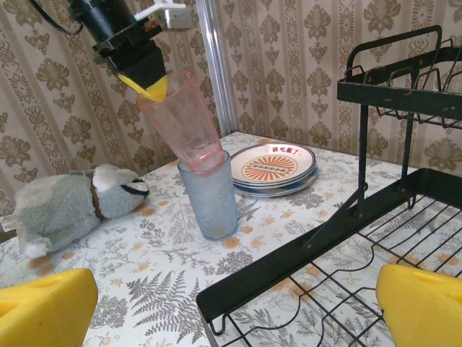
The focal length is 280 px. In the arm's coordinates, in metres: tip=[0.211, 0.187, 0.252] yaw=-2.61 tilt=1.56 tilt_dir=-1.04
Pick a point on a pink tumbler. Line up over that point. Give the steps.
Pink tumbler: pixel (180, 119)
Spot straight below the gripper: below the image
Error right in the image ≈ -0.068 m
Error up in the image ≈ 0.286 m
Image right, in the arm's axes = (cos(yaw), sin(yaw)) = (cos(-2.61), sin(-2.61)) = (-0.862, -0.507)
Image up, in the arm's axes = (-sin(yaw), cos(yaw)) = (0.507, -0.862)
Move = error right × image right + error up × image up = -0.068 × (-0.862, -0.507) + 0.286 × (0.507, -0.862) = (0.204, -0.212) m
New position = tip + move = (0.211, 0.187) + (0.204, -0.212) = (0.415, -0.025) m
Distance to move = √(0.204² + (-0.212)²) = 0.294 m
Lined up already (within 0.02 m)? 0.294 ≥ 0.02, so no
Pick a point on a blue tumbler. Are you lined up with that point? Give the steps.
Blue tumbler: pixel (209, 196)
Spot straight below the gripper: below the image
Error right in the image ≈ -0.059 m
Error up in the image ≈ 0.303 m
Image right, in the arm's axes = (cos(yaw), sin(yaw)) = (cos(-2.61), sin(-2.61)) = (-0.862, -0.507)
Image up, in the arm's axes = (-sin(yaw), cos(yaw)) = (0.507, -0.862)
Move = error right × image right + error up × image up = -0.059 × (-0.862, -0.507) + 0.303 × (0.507, -0.862) = (0.204, -0.231) m
New position = tip + move = (0.211, 0.187) + (0.204, -0.231) = (0.415, -0.044) m
Distance to move = √(0.204² + (-0.231)²) = 0.308 m
Lined up (within 0.02 m)? 0.308 ≥ 0.02, so no
